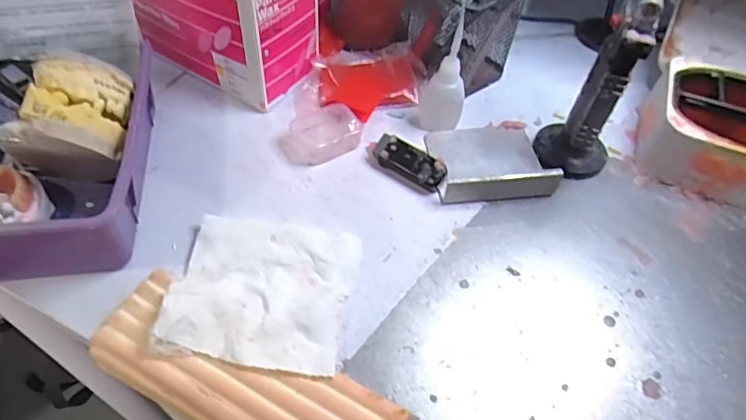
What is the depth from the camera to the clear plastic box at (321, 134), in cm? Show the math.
Edge pixels: (283, 152), (359, 120)
Real size across the view ≈ 6.8 cm
Size in the image = √((359 − 283)² + (152 − 120)²) = 82 px
Focal length ≈ 500 px
Depth = focal length × real size / size in the image = 500 × 6.8 / 82 = 41.5 cm
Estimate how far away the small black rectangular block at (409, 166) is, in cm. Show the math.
Edge pixels: (375, 144), (442, 180)
Real size across the view ≈ 6.0 cm
Size in the image = √((442 − 375)² + (180 − 144)²) = 76 px
Depth = focal length × real size / size in the image = 500 × 6.0 / 76 = 39.5 cm
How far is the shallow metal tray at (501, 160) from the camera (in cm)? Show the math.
Edge pixels: (438, 186), (563, 175)
Real size across the view ≈ 10.1 cm
Size in the image = √((563 − 438)² + (186 − 175)²) = 125 px
Depth = focal length × real size / size in the image = 500 × 10.1 / 125 = 40.4 cm
